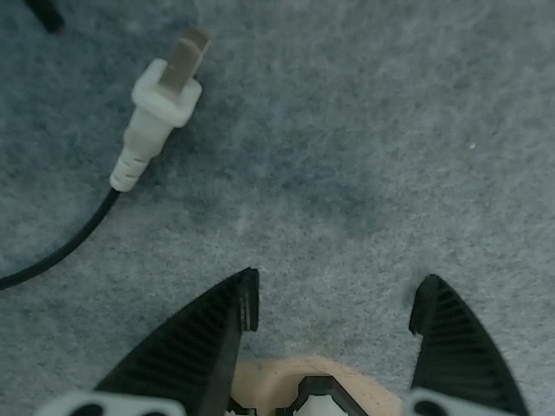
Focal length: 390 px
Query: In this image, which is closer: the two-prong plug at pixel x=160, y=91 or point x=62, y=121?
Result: The two-prong plug at pixel x=160, y=91
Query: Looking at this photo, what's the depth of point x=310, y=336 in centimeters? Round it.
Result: 16 cm
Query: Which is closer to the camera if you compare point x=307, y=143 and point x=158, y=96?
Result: Point x=158, y=96
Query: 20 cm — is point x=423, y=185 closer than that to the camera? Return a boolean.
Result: True
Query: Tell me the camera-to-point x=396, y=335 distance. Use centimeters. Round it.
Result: 16 cm
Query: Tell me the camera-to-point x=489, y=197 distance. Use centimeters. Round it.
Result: 13 cm
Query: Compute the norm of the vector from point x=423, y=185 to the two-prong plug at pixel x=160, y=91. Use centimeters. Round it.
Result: 8 cm
